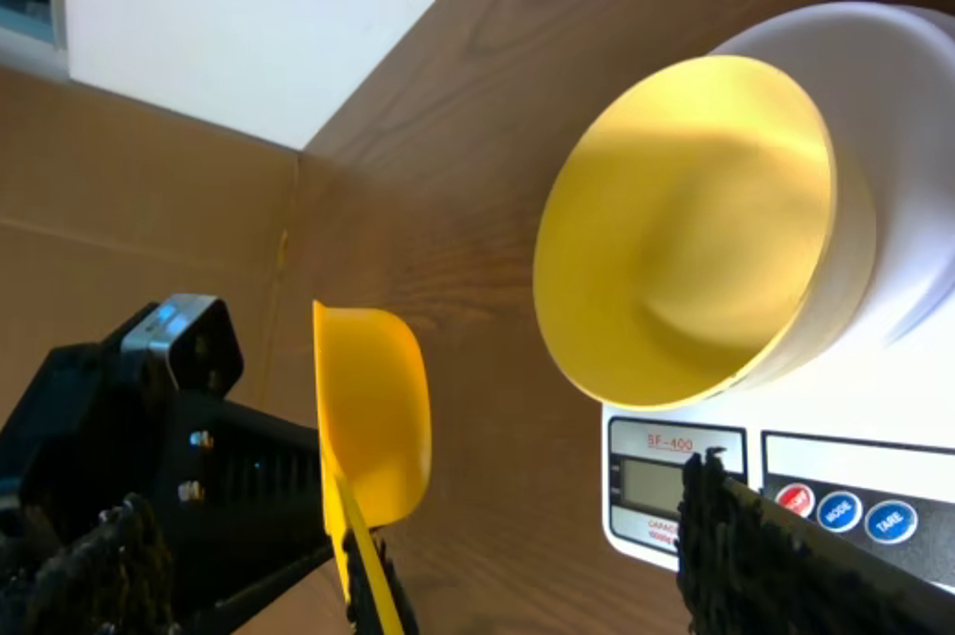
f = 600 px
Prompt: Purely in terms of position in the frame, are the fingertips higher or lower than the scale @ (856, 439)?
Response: In the frame, the fingertips appear lower than the scale @ (856, 439).

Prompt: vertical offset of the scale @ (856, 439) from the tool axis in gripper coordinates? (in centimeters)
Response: Move 4.1 centimeters down.

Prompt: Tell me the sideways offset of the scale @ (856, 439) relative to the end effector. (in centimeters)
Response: That's 14.7 centimeters right.

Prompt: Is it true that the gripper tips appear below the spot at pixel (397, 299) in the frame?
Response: Yes.

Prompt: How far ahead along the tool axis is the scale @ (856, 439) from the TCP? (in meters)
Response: I'd say 0.088 meters.

